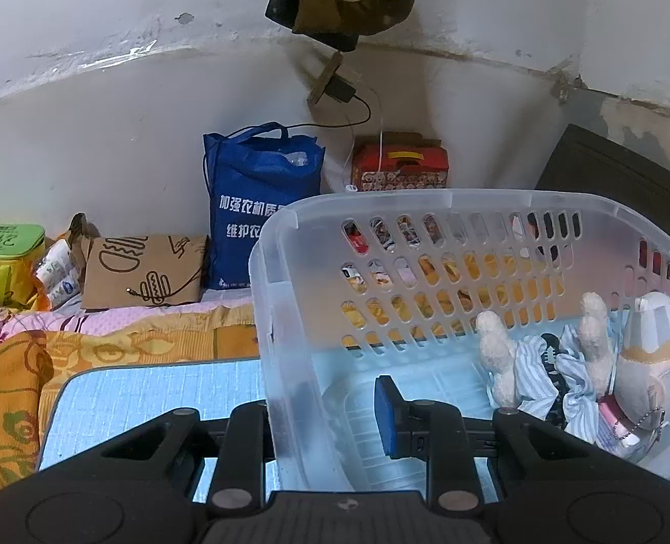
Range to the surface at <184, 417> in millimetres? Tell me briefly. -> About 86 mm from the camera.
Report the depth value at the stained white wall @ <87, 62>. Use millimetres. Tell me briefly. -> About 617 mm.
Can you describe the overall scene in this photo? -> A black gripper reaches over a bed-like surface with a light blue mat and patterned orange-yellow fabric, where a translucent plastic basket holds plush toys. Behind it are a blue bag with white writing, a brown cardboard package with a burger drawing and a red box. The pale wall at the back is worn, with a plug and cables hanging on it.
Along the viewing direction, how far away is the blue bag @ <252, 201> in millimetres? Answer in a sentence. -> I'd estimate 781 mm.
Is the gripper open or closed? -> It is open.
